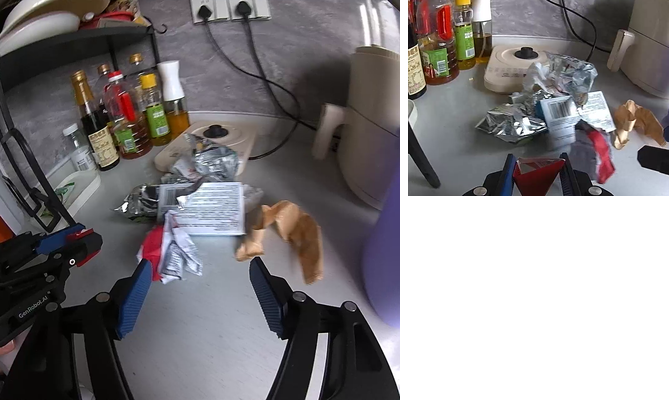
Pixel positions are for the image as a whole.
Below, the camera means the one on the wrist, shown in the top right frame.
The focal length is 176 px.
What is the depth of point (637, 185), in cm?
18.7
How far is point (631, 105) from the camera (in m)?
0.265
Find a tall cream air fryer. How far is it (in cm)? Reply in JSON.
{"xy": [665, 45], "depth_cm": 29.2}
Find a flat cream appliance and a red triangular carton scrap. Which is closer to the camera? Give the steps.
Flat cream appliance: at (507, 68), depth ~ 34.0 cm
Red triangular carton scrap: at (536, 184), depth ~ 10.3 cm
Comparison: 10.3 < 34.0
Closer: red triangular carton scrap
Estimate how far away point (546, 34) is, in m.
0.470
